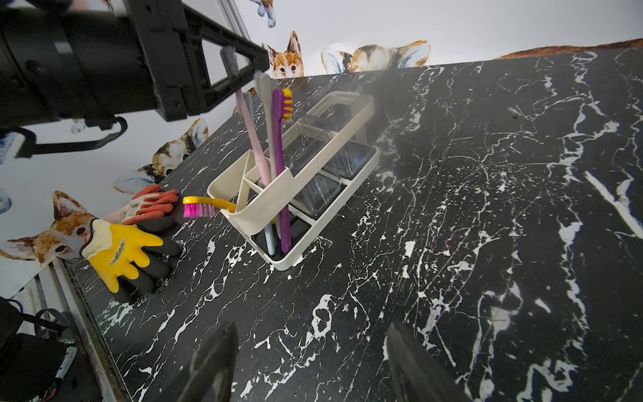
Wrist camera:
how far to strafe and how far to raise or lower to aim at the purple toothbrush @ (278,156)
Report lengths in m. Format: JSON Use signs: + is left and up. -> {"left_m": 0.03, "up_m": 0.03}
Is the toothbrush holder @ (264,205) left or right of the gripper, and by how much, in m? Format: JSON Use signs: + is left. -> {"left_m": 0.05}
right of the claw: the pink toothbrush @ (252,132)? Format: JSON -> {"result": false}
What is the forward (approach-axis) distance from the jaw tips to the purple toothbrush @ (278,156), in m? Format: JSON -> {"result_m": 0.15}
